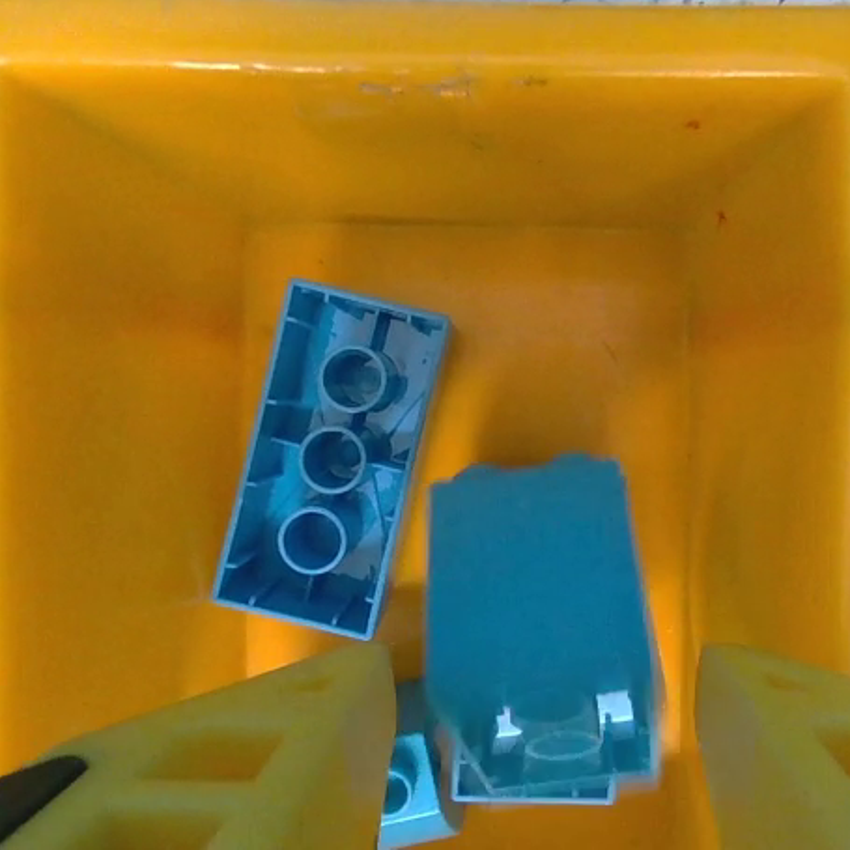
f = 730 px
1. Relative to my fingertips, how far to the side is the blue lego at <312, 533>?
4.4 cm to the left.
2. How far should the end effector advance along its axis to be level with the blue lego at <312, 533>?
4.7 cm or so.
